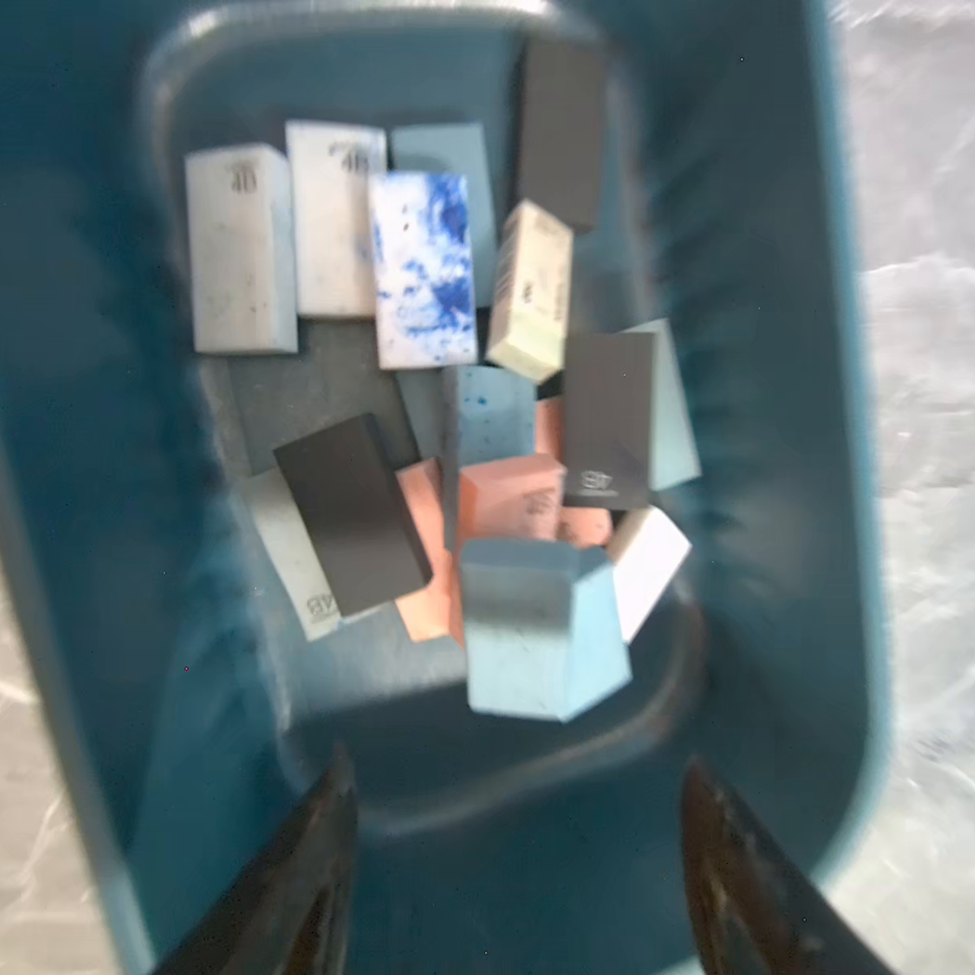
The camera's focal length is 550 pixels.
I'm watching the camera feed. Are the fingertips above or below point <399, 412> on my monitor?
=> Below.
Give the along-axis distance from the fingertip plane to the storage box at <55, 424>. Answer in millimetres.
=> 28
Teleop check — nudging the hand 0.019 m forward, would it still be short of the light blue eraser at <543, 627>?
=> Yes.
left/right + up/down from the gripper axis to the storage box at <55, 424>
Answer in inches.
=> left 3.3 and up 2.1
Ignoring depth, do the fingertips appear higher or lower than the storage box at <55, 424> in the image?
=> Lower.
